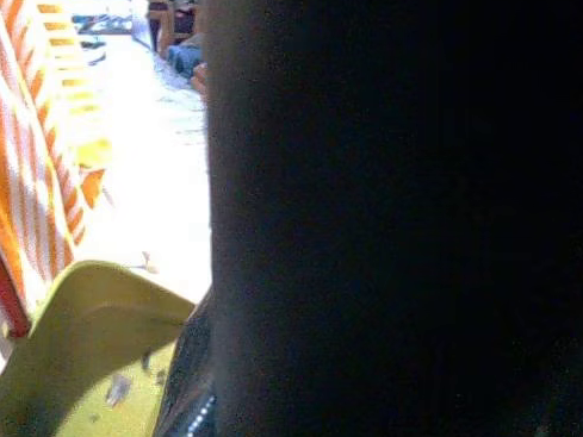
- Point [7, 168] or point [458, 142]: which one is nearer the camera?
A: point [458, 142] B: point [7, 168]
- A
- Tell me which of point [234, 99] and point [61, 25] sits nearer to the lens.
A: point [234, 99] B: point [61, 25]
- A
- Can you tell how far point [404, 288] is from the camera?
A: 2 cm B: 1 cm C: 5 cm D: 3 cm
- C
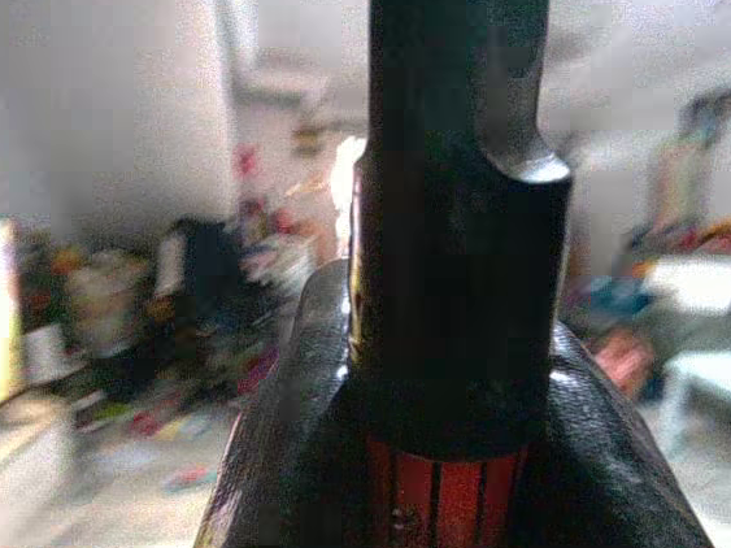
- Can you tell how far point [626, 482] is from the camera?
A: 5 cm B: 3 cm C: 11 cm D: 1 cm
- A
